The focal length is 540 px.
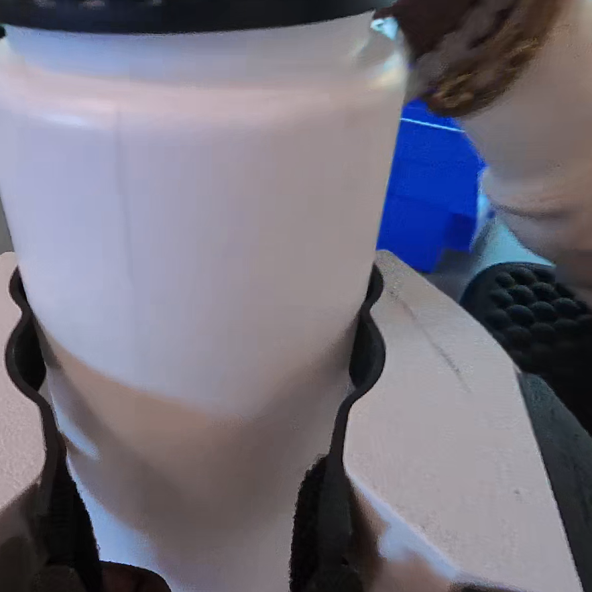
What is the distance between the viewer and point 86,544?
0.132 meters

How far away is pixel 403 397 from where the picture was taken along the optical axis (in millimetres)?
88

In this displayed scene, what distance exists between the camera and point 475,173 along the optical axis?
0.342 m

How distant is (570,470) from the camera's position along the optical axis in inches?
3.14

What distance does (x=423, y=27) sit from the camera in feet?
0.646

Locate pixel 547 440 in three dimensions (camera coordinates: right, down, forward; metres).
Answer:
(0.033, 0.020, 0.084)

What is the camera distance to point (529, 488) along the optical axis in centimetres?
7.6

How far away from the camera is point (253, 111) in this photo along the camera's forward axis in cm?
6.8

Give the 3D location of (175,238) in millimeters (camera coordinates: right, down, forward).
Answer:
(-18, -8, 74)

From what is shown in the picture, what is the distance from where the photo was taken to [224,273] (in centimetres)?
7.9

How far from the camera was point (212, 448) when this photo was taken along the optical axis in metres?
0.098
